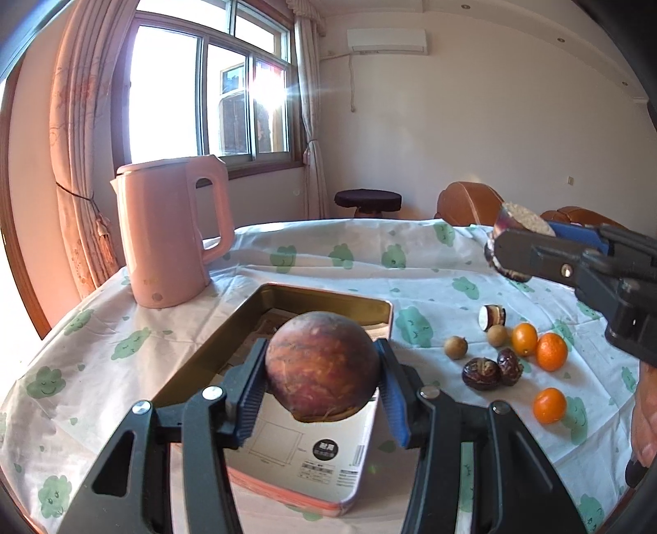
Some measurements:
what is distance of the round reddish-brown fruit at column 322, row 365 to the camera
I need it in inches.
3.3 inches
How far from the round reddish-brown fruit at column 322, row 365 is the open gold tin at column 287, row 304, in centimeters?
21.2 centimeters
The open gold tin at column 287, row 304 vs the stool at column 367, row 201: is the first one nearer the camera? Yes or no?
Yes
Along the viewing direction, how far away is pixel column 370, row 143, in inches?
86.6 inches
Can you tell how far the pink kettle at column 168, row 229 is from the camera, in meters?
0.299 meters
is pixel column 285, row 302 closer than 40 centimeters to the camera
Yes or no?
Yes
